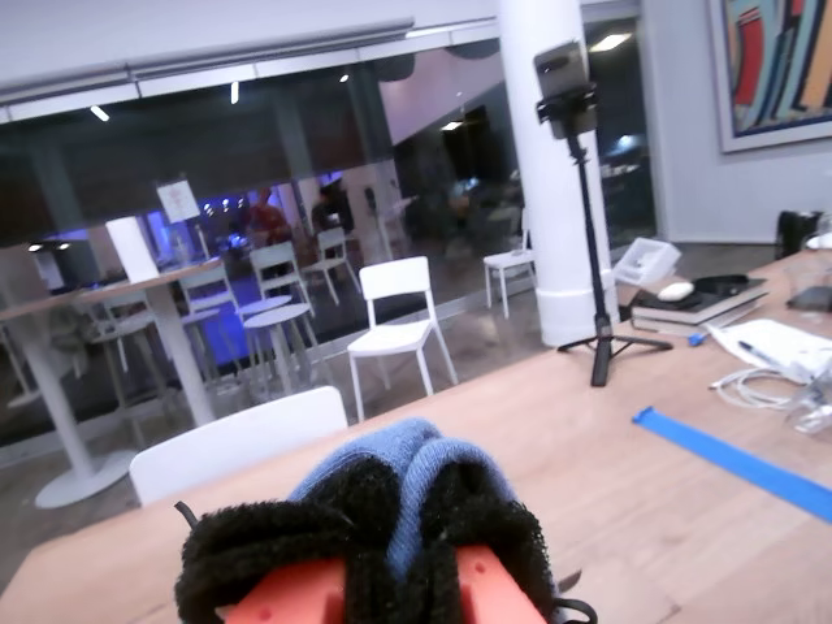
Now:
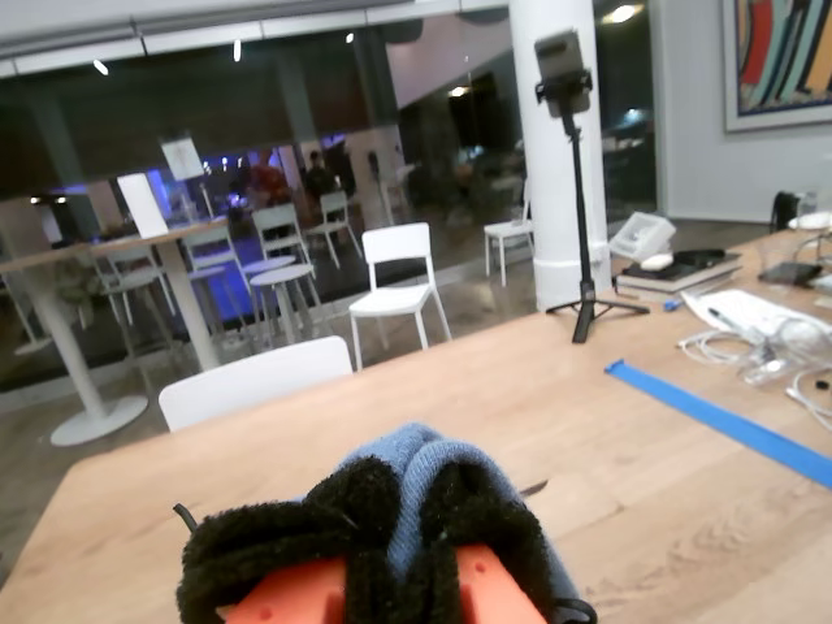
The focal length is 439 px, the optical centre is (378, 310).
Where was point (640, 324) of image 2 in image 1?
[664, 362]
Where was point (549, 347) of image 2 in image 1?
[565, 392]
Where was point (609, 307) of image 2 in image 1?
[628, 343]
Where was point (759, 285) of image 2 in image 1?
[789, 313]
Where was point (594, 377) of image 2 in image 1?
[622, 429]
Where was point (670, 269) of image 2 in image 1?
[690, 299]
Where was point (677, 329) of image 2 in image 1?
[707, 367]
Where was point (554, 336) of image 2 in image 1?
[570, 378]
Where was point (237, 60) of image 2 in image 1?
[234, 102]
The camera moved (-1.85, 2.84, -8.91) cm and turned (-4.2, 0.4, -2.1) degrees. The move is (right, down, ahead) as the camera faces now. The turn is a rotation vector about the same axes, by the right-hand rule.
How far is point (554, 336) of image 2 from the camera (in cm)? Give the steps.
In image 1: (570, 378)
Lens distortion: small
Corrected for the turn = (570, 378) rotated by (4.2, -0.4, 2.1) degrees = (563, 352)
Parallax in y = 352 - 336 = 16 px
Pixels from centre = 352 - 310 = 42 px
Depth = (focal length * move down - pixels from centre * move ahead) / parallax = (439 * 2.84 - 42 * (-8.91)) / 16 = (1246.76 - (-374.22)) / 16 = 1620.98 / 16 = 101.3 cm
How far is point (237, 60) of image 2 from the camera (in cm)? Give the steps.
In image 1: (234, 102)
Lens distortion: small
Corrected for the turn = (234, 102) rotated by (4.2, -0.4, 2.1) degrees = (234, 55)
Parallax in y = 55 - 60 = -5 px, too small to triangulate
Estimated depth ~ 339.5 cm
